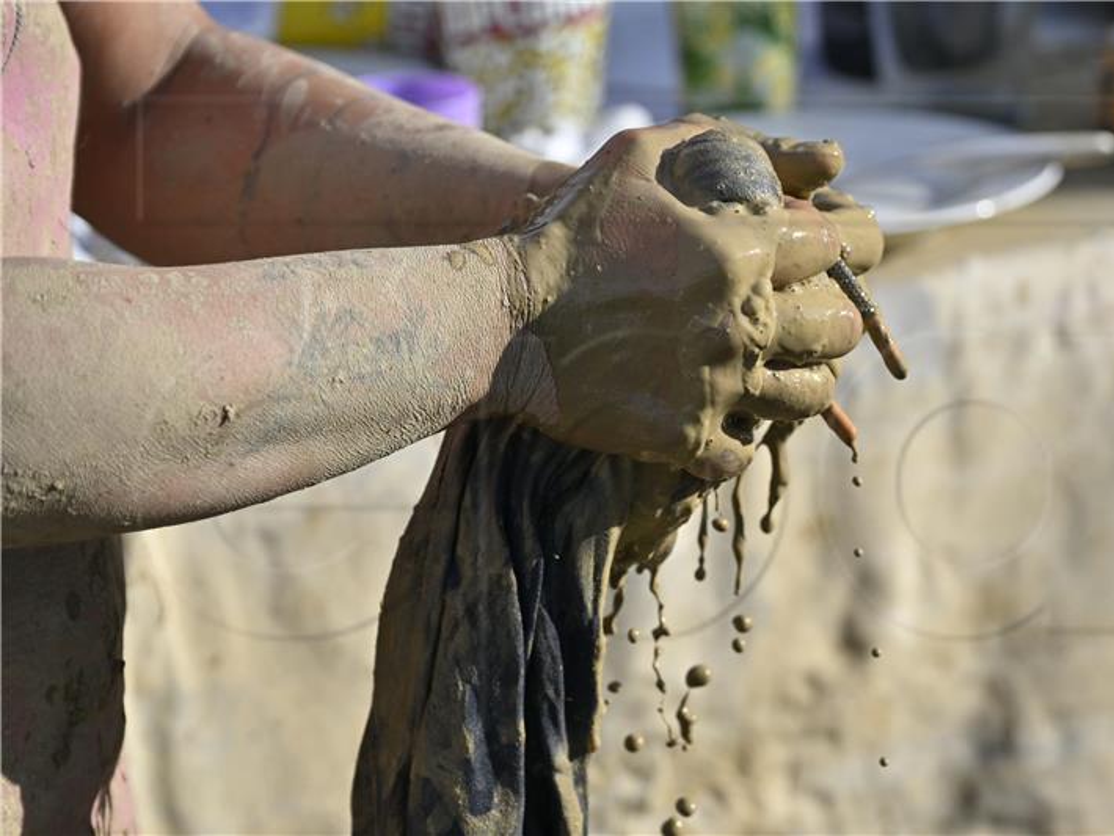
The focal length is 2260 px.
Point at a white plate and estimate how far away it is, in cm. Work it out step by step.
Pixel: (904, 141)
Edges: (731, 116), (1045, 195)
Apparent size = √((1045 - 731)² + (195 - 116)²) = 324 px
True size ≈ 17.0 cm
Depth = focal length · true size / apparent size = 2260 · 17.0 / 324 = 118.6 cm
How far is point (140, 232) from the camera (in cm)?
70.7
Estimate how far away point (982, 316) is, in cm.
110.1
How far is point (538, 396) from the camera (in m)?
0.568
